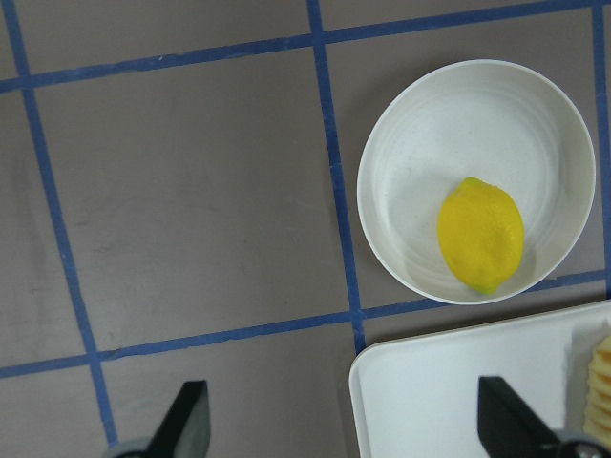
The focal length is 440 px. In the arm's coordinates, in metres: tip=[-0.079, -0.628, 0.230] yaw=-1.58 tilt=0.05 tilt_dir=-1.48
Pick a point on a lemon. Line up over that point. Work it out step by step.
Lemon: pixel (480, 228)
Going straight down, the gripper lands at: (308, 266)
Offset right in the image ≈ 0.128 m
Offset up in the image ≈ 0.037 m
Image right, in the arm's axes = (cos(yaw), sin(yaw)) = (cos(-1.58), sin(-1.58)) = (-0.009, -1.000)
Image up, in the arm's axes = (-sin(yaw), cos(yaw)) = (1.000, -0.009)
Move = offset right × image right + offset up × image up = 0.128 × (-0.009, -1.000) + 0.037 × (1.000, -0.009) = (0.036, -0.128) m
New position = tip + move = (-0.079, -0.628) + (0.036, -0.128) = (-0.043, -0.756) m
Length of the move = √(0.036² + (-0.128)²) = 0.133 m
Lined up before moving (within 0.02 m)? 0.133 ≥ 0.02, so no
